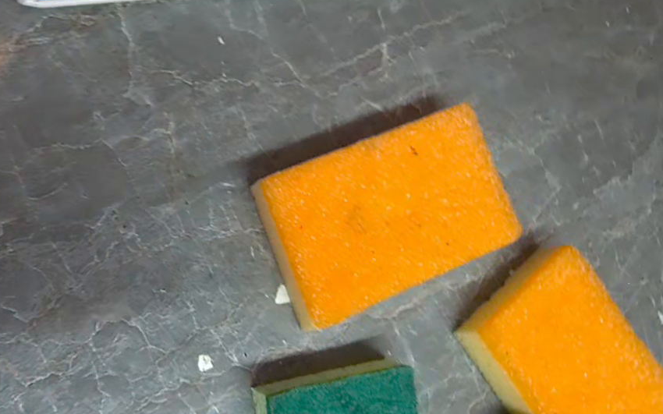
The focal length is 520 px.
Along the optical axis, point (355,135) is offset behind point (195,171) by 44 millimeters.
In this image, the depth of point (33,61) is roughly 219 millimeters.
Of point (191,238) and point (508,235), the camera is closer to point (191,238).
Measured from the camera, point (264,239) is 258 millimeters away.
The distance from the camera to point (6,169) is 205 millimeters.
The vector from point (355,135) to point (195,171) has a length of 88 millimeters.
